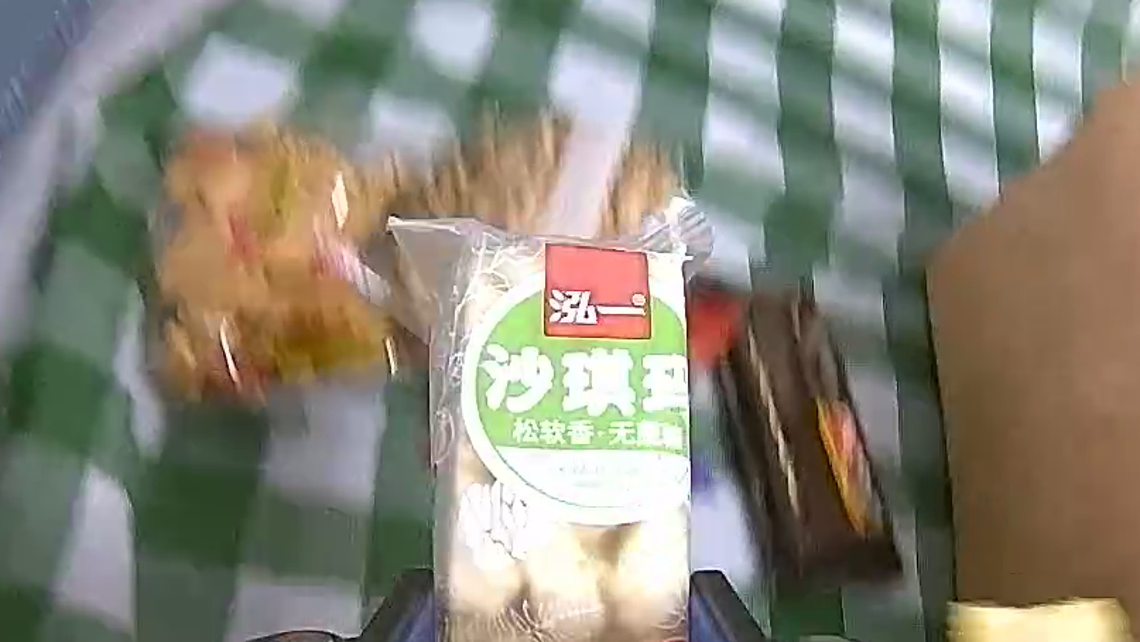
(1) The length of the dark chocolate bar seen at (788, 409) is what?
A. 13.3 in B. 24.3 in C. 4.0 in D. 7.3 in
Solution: C. 4.0 in
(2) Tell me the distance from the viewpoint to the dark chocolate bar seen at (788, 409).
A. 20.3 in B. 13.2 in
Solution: B. 13.2 in
